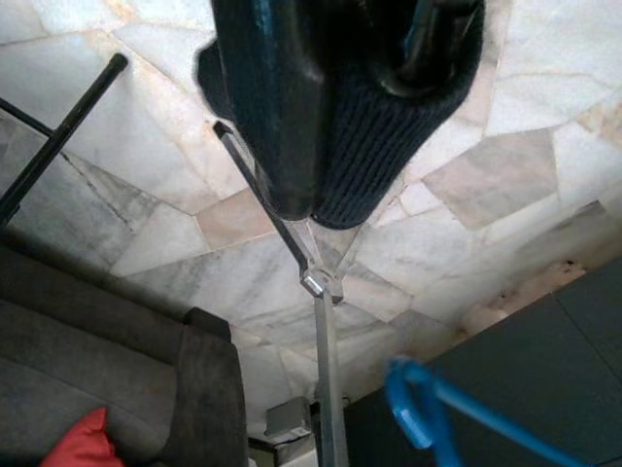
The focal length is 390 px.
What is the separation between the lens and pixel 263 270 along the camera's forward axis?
3.310ft

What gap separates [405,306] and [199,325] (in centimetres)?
60.0

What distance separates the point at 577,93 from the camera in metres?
0.784

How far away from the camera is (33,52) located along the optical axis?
63.4 centimetres

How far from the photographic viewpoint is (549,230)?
1.025 m

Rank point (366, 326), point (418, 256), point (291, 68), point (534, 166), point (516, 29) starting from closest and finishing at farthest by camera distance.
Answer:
point (291, 68)
point (516, 29)
point (534, 166)
point (418, 256)
point (366, 326)

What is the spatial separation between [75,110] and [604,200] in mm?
1180

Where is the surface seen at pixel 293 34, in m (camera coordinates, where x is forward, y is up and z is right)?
(0.065, 0.035, -0.003)

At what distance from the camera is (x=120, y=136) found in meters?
0.742

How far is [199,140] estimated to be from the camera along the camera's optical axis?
2.508 ft

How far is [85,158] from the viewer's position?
2.505 ft

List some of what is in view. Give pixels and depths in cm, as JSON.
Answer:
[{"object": "black knitted cloth", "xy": [390, 147], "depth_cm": 6.7}]

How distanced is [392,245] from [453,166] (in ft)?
0.818

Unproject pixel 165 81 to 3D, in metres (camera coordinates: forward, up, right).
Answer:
(0.685, 0.285, -0.257)

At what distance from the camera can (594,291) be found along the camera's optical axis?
79.3 cm

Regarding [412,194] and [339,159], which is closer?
[339,159]

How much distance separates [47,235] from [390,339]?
100.2 centimetres

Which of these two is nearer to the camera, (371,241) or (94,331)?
(94,331)
